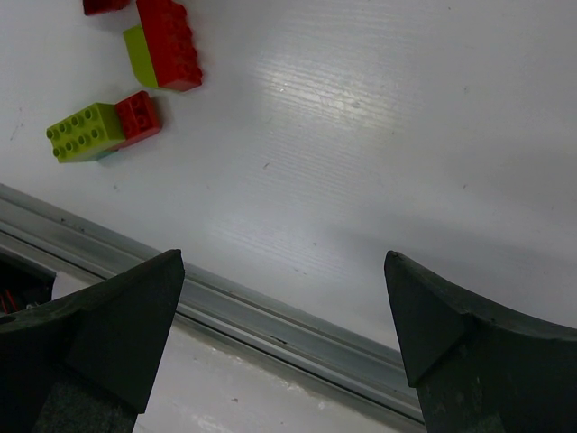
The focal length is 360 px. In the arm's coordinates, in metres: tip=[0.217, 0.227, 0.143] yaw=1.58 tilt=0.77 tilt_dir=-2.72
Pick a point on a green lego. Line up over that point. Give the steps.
Green lego: pixel (91, 131)
Going straight down, the gripper lands at: (350, 211)
Gap right in the picture ≈ -0.201 m
Gap up in the picture ≈ 0.060 m
Picture right, in the arm's axes = (cos(yaw), sin(yaw)) = (cos(1.58), sin(1.58)) = (-0.009, 1.000)
Picture up, in the arm's axes = (-sin(yaw), cos(yaw)) = (-1.000, -0.009)
Move = gap right × picture right + gap up × picture up = -0.201 × (-0.009, 1.000) + 0.060 × (-1.000, -0.009) = (-0.058, -0.202) m
Goal = tip + move = (0.217, 0.227) + (-0.058, -0.202) = (0.159, 0.025) m
Distance to move = √((-0.058)² + (-0.202)²) = 0.210 m
Lined up to begin with (within 0.02 m)? 0.210 ≥ 0.02, so no
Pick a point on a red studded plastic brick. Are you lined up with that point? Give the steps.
Red studded plastic brick: pixel (163, 17)
Going straight down, the gripper lands at: (350, 211)
Gap right in the picture ≈ -0.134 m
Gap up in the picture ≈ 0.140 m
Picture right, in the arm's axes = (cos(yaw), sin(yaw)) = (cos(1.58), sin(1.58)) = (-0.009, 1.000)
Picture up, in the arm's axes = (-sin(yaw), cos(yaw)) = (-1.000, -0.009)
Move = gap right × picture right + gap up × picture up = -0.134 × (-0.009, 1.000) + 0.140 × (-1.000, -0.009) = (-0.139, -0.135) m
Goal = tip + move = (0.217, 0.227) + (-0.139, -0.135) = (0.078, 0.092) m
Distance to move = √((-0.139)² + (-0.135)²) = 0.194 m
Lined up (within 0.02 m)? 0.194 ≥ 0.02, so no
